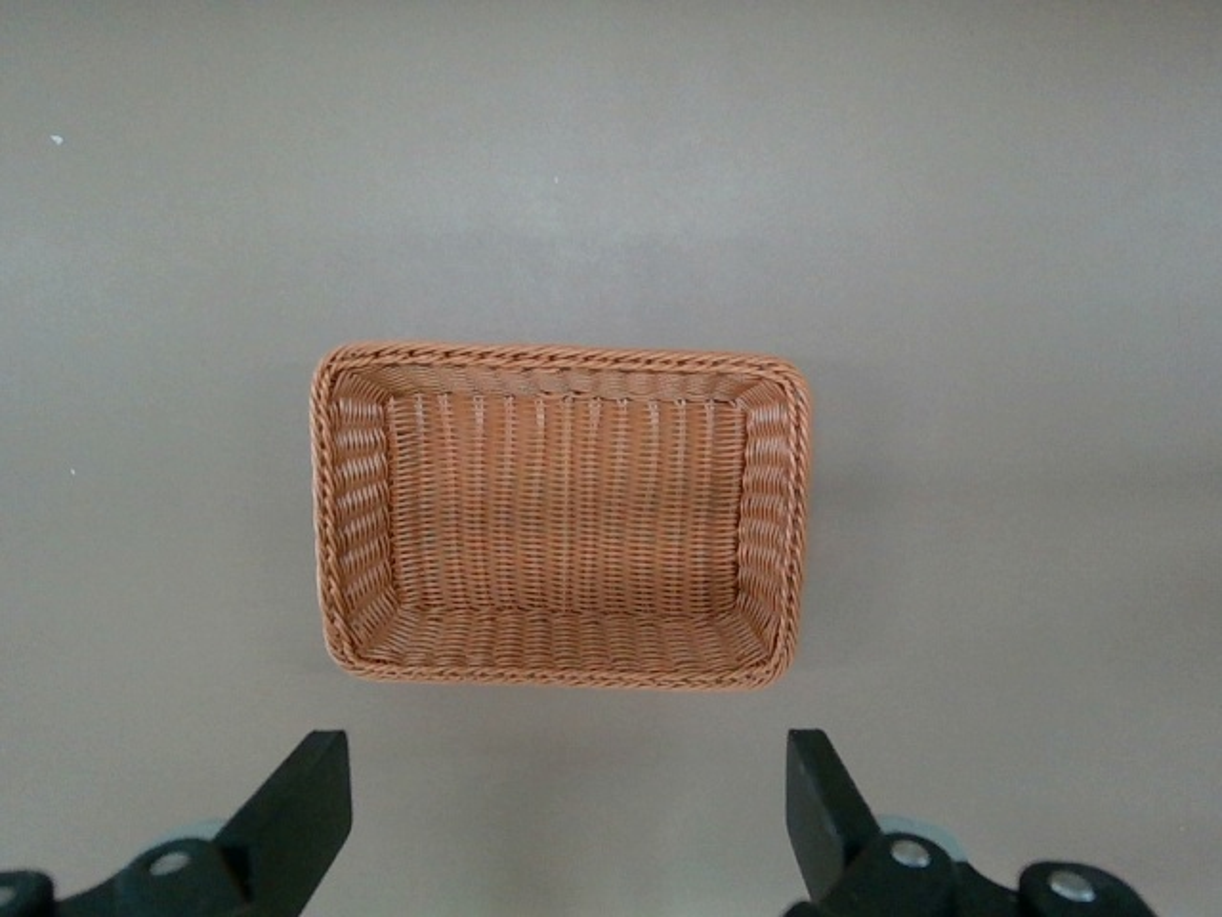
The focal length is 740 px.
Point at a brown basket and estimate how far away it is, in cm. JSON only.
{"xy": [541, 514], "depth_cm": 57.4}
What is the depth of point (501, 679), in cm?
53.2
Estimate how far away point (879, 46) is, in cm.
51.9
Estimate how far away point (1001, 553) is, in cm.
58.0
